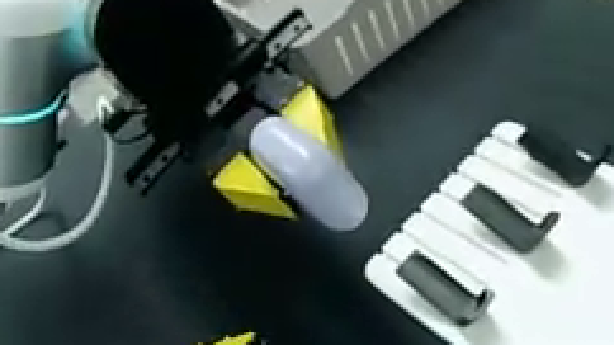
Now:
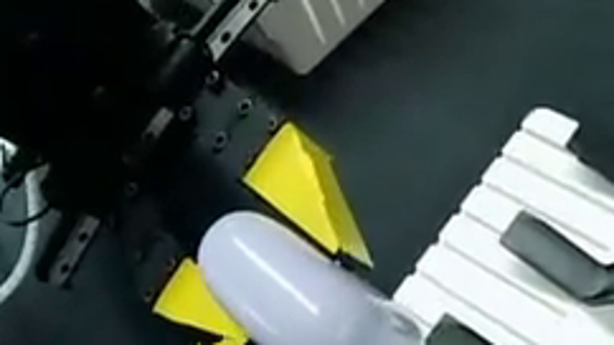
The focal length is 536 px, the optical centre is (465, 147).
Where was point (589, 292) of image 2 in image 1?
[525, 245]
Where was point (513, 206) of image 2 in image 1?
[473, 183]
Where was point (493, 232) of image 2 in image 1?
[460, 204]
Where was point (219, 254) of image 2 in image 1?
[263, 138]
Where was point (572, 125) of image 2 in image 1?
[521, 129]
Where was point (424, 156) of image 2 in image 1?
[418, 155]
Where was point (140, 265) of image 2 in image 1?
[213, 156]
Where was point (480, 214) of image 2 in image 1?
[452, 192]
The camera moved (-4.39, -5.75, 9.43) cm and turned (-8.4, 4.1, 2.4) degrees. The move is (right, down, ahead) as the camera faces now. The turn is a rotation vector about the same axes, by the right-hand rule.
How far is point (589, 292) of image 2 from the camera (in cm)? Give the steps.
Same point in image 1: (525, 245)
Lens distortion: too large to triangulate
Depth by eye ≈ 22.7 cm
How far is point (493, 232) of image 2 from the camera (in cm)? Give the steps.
Same point in image 1: (460, 204)
Lens distortion: small
Corrected for the turn = (460, 204) rotated by (8.4, -4.1, -2.4) degrees = (422, 126)
Disparity in y = 126 - 232 = -106 px
Pixels from centre = 126 - 147 = -21 px
Depth = (focal length × move down - pixels from centre × move ahead) / disparity = (536 × (-5.75) - (-21) × 9.43) / (-106) = (-3082 - (-198.03)) / (-106) = -2883.97 / (-106) = 27.2 cm
